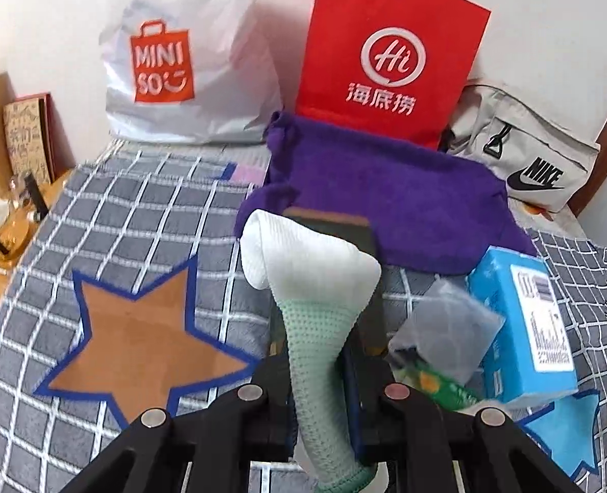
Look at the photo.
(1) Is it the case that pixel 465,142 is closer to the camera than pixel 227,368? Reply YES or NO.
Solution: NO
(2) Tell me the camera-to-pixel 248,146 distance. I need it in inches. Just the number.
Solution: 16.4
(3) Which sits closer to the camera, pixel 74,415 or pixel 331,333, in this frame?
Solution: pixel 331,333
